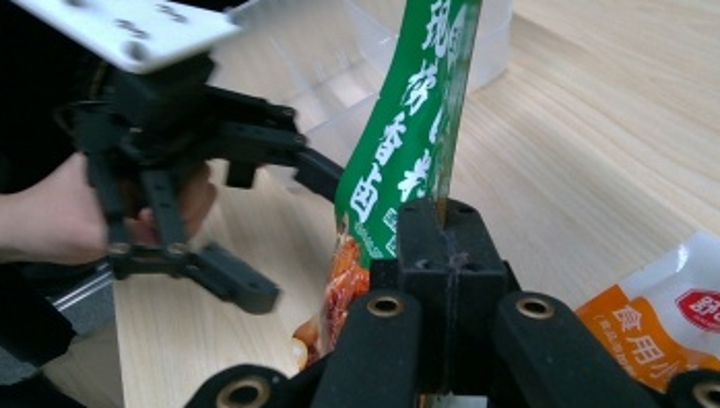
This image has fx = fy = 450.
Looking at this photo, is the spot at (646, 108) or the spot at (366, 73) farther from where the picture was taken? It's the spot at (366, 73).
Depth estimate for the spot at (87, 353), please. I'd say 42.4 centimetres.
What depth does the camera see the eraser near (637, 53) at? I don't see any eraser in this image.
